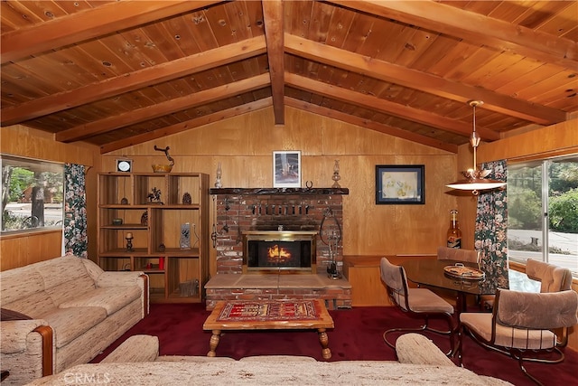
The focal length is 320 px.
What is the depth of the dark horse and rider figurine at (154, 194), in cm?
503.1
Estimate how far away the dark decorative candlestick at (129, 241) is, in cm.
485.5
